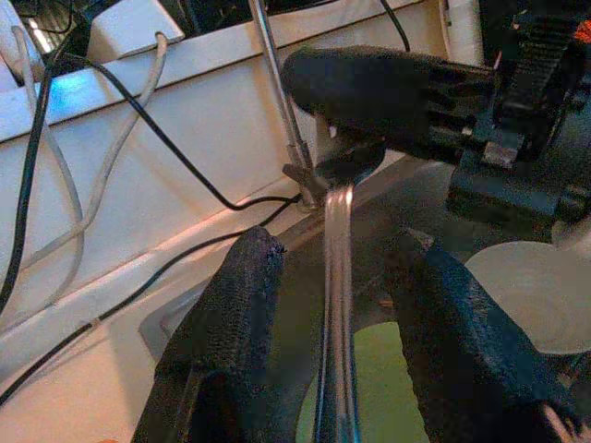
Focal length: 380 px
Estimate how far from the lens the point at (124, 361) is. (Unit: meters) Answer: 0.346m.
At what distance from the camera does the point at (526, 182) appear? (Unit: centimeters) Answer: 11.3cm.
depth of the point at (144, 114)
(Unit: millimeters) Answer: 326mm.
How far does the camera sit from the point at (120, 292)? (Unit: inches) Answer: 16.7in.
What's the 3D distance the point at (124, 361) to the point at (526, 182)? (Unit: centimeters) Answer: 35.5cm.
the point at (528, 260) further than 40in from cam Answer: Nope.
